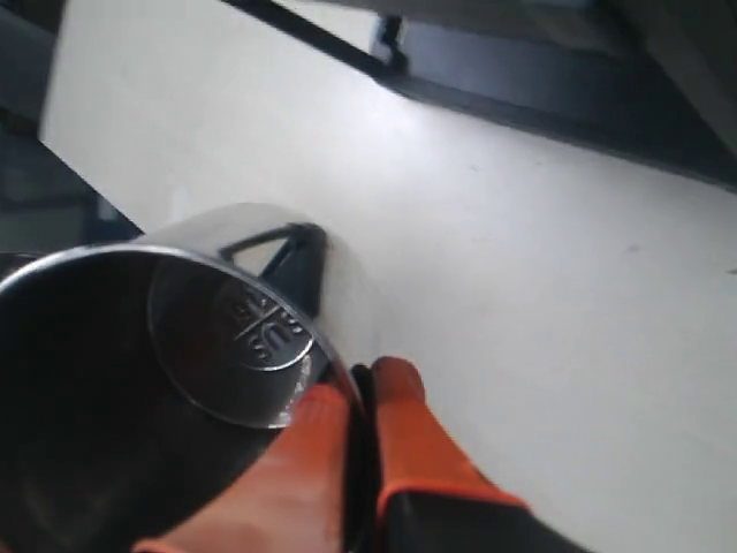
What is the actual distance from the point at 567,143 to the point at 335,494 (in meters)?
0.249

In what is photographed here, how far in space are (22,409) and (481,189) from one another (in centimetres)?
24.3

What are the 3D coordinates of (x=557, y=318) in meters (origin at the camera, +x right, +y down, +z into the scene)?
(0.094, 0.032, 0.280)

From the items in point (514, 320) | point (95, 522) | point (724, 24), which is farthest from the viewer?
point (514, 320)

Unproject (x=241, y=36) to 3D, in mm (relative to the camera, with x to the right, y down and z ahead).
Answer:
(-106, -183, 483)

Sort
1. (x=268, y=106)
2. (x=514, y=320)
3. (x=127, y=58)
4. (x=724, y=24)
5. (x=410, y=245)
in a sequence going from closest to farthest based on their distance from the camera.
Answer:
(x=724, y=24), (x=514, y=320), (x=410, y=245), (x=268, y=106), (x=127, y=58)

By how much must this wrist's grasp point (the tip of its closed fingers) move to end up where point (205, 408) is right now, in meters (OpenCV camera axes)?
(-0.046, 0.013, 0.046)

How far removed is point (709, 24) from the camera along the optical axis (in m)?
0.097

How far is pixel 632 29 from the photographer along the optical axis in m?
0.098

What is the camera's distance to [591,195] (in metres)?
0.273

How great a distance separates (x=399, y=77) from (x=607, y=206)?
5.58 inches

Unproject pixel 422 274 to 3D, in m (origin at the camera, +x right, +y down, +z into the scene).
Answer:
(0.033, 0.013, 0.338)

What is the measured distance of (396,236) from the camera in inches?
13.93

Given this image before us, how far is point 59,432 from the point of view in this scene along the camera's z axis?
0.450 ft

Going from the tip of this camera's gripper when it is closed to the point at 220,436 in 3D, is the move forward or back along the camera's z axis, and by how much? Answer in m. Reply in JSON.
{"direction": "forward", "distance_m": 0.043}

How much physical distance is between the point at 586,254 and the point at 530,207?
38mm

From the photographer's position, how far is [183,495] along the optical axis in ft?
0.488

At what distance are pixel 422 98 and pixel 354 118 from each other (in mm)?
70

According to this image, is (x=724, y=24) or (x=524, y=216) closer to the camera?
(x=724, y=24)

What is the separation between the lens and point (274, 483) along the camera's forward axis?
0.076 m

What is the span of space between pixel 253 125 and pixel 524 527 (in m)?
0.439

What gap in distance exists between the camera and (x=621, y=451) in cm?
25.5

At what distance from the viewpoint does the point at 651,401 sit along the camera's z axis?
0.813 feet

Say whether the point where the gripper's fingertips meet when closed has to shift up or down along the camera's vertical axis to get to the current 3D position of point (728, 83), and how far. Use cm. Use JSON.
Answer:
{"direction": "up", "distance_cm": 6.5}

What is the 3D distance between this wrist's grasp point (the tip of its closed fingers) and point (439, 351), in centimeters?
21.1

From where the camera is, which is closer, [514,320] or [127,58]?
[514,320]

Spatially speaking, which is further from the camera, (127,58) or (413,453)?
(127,58)
